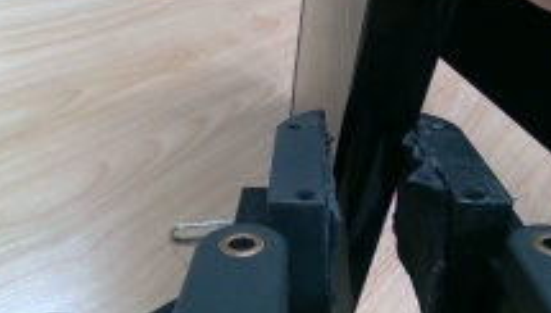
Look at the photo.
the point at (390, 50) distance to camera: 8.0 cm
measured depth of the point at (216, 262): 7.0 cm
camera range to the point at (75, 227): 32.8 cm
the point at (252, 124) minus the point at (24, 116) depth: 7.8 cm
measured distance the point at (290, 216) to the point at (252, 124): 36.4 cm
distance the point at (216, 262) to the point at (390, 50): 3.9 cm
more remote of the point at (290, 216) and the point at (34, 32): the point at (34, 32)
